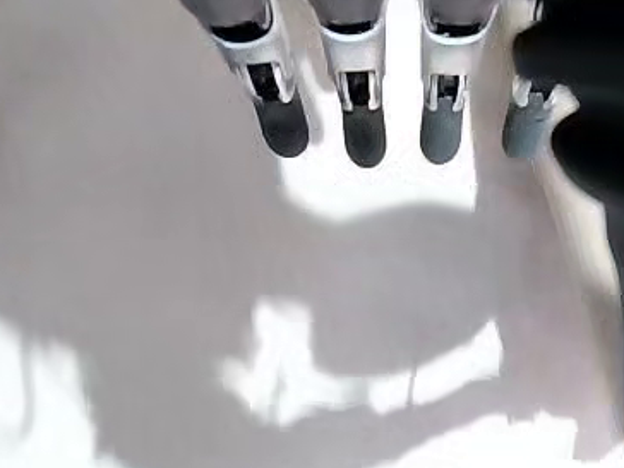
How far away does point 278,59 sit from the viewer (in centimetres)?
13.9

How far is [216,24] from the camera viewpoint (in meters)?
0.120

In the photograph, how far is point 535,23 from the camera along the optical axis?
0.237ft

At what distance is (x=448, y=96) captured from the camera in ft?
0.526

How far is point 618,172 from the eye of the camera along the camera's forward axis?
6.4 cm

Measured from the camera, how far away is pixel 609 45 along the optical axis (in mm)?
57
